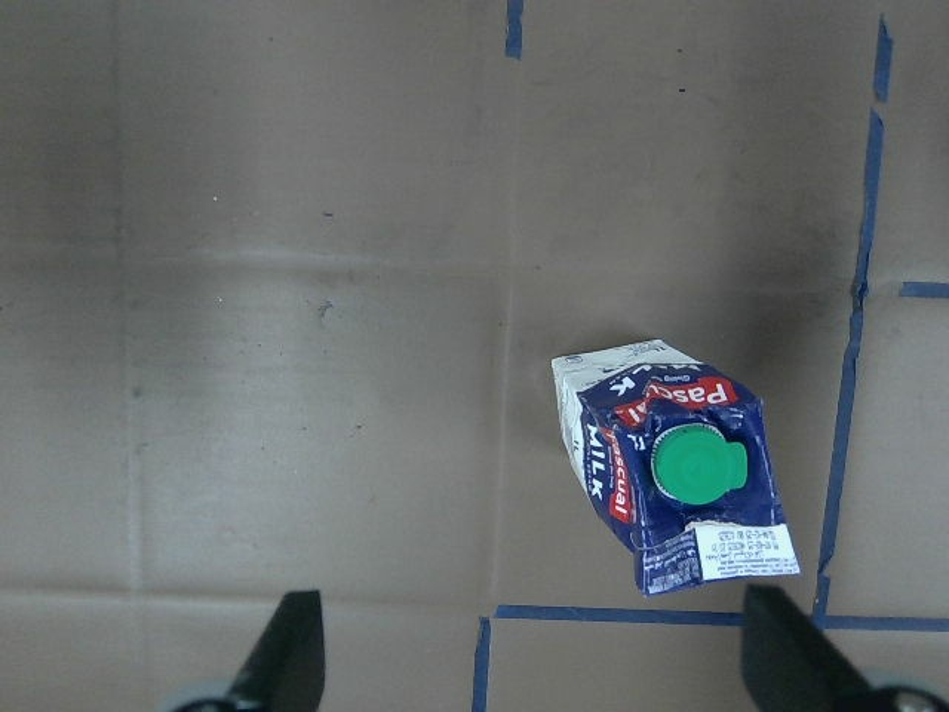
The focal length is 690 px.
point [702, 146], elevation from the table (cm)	0.0
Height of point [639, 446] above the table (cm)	18.4
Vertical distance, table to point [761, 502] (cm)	19.1
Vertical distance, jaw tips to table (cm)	30.6
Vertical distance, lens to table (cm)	45.7
